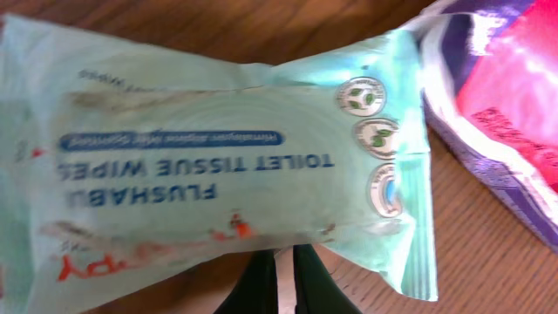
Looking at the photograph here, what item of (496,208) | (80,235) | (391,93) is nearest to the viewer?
(80,235)

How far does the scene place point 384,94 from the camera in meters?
0.09

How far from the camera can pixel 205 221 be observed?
66 millimetres

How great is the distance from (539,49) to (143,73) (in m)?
0.10

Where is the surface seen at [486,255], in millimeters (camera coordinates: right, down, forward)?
(94, 45, 125)

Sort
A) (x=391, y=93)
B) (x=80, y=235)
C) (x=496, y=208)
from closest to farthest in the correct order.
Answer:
(x=80, y=235) → (x=391, y=93) → (x=496, y=208)

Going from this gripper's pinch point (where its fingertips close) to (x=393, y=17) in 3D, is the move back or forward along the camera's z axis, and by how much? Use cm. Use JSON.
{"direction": "forward", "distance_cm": 2.2}

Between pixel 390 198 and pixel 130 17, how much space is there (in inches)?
3.98

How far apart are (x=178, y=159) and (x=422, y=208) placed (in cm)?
7.9

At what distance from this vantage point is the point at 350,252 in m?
0.09

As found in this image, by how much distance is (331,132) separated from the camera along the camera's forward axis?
0.08 meters

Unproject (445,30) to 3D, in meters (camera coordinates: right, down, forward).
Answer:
(0.050, -0.037, 0.082)

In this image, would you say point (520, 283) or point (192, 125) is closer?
point (192, 125)

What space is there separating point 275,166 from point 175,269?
35 millimetres

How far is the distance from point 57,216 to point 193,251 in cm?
3.0

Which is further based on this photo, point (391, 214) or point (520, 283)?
point (520, 283)

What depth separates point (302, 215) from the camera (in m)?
0.07

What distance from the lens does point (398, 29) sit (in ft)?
0.31

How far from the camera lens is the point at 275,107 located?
0.08 m

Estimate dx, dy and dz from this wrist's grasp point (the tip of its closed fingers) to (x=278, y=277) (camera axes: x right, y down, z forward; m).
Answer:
(0.001, 0.009, 0.007)

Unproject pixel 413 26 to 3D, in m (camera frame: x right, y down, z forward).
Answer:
(0.045, -0.043, 0.093)

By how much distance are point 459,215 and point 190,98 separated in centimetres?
12.0

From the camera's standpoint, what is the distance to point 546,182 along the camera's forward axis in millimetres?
94

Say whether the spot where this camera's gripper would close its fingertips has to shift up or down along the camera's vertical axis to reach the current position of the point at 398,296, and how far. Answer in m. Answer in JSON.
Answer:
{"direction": "down", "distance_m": 0.023}

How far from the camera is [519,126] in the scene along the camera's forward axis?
8.4 centimetres

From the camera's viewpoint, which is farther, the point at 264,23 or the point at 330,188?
the point at 264,23

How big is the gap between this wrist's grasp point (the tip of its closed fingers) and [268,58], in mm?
72
